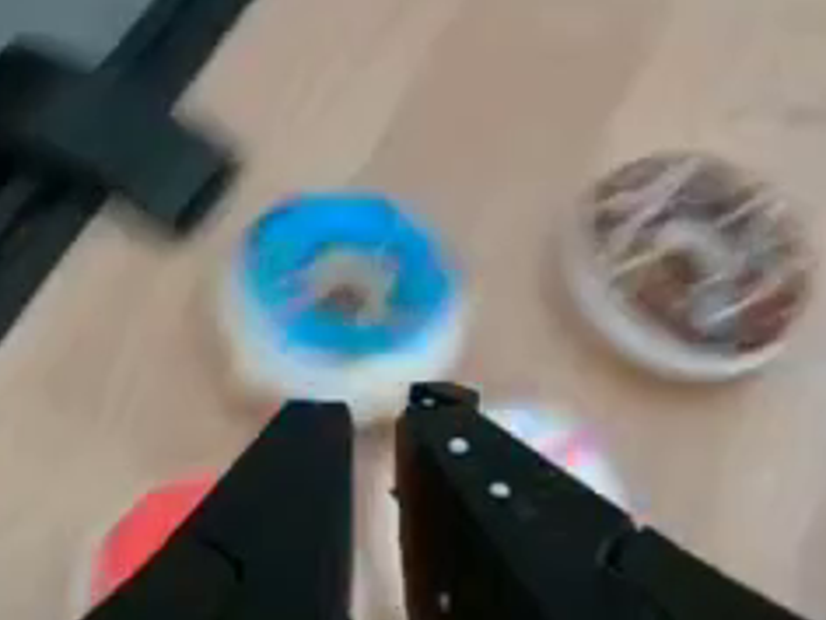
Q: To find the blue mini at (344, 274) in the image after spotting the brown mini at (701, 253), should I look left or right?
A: left
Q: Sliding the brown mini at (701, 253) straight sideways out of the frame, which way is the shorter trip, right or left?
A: right
